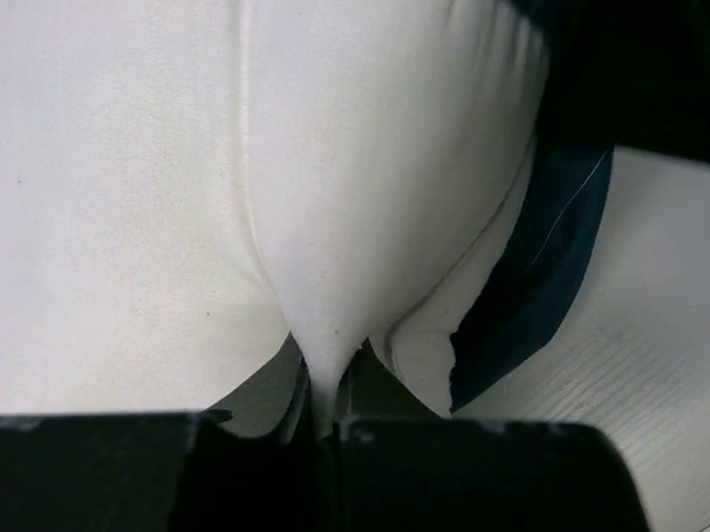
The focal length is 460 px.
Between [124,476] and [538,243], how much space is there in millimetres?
212

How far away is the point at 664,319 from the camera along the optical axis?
24.4 centimetres

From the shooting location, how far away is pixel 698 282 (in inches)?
9.44

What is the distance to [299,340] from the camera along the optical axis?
119 millimetres

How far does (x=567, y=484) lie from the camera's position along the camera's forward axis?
3.2cm

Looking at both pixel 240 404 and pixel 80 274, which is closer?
pixel 240 404

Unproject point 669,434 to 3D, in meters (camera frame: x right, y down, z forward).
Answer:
(0.164, 0.088, 0.242)

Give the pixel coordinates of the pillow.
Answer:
(326,326)

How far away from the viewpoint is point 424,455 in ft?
0.11

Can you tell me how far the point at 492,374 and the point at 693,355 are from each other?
0.11m

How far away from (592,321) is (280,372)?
0.686 ft

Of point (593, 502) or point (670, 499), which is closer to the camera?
point (593, 502)

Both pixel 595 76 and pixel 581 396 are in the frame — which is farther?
pixel 581 396

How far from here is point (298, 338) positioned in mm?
122

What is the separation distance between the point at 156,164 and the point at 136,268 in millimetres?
59

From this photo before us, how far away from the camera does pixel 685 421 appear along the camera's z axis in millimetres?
240

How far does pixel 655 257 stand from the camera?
245 millimetres

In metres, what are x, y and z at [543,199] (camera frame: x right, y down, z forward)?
(0.085, -0.030, 0.211)
